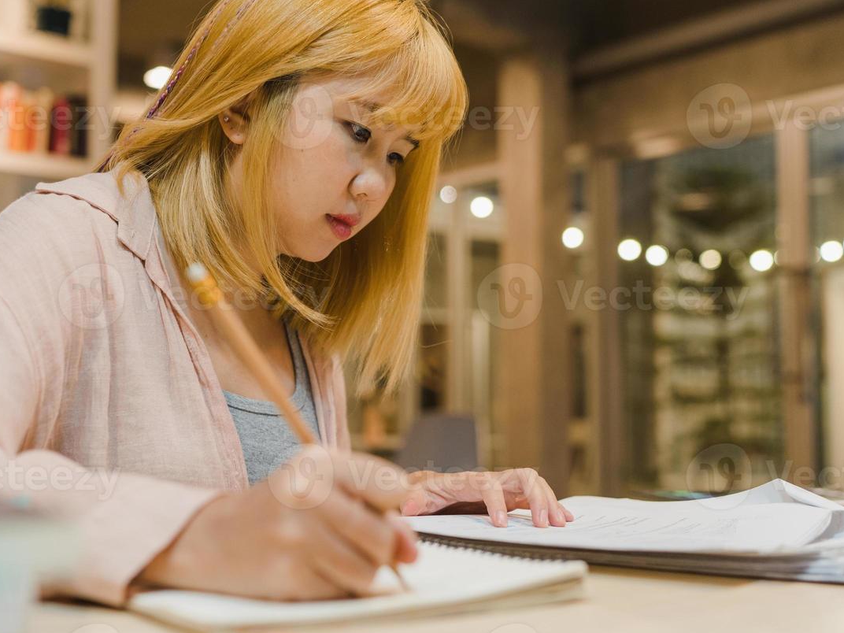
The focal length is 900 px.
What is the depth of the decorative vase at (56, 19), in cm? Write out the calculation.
Edge pixels: (36, 21), (72, 21)
True size ≈ 12.5 cm
Size in pixels = 72 − 36 = 36 px
Distance from the camera = focal length × true size / size in pixels = 900 × 12.5 / 36 = 312.5 cm
